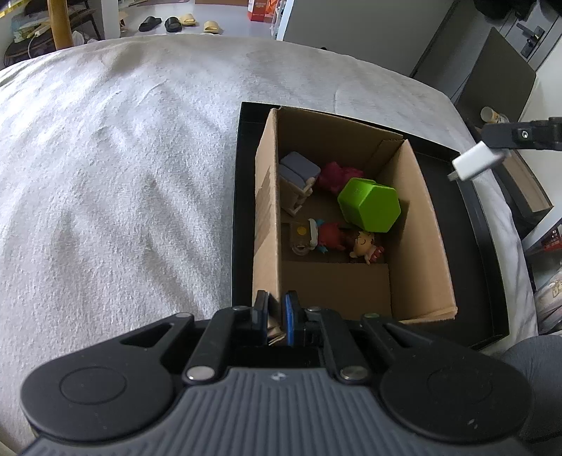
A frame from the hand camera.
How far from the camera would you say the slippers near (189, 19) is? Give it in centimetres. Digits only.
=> 135.0
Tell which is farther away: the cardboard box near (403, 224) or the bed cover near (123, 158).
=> bed cover
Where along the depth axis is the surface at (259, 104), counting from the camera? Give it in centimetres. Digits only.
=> 32.5
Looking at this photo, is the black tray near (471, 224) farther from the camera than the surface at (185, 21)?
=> no
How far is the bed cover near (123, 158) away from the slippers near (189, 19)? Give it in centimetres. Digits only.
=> 186.9
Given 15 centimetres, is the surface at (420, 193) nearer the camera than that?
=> no
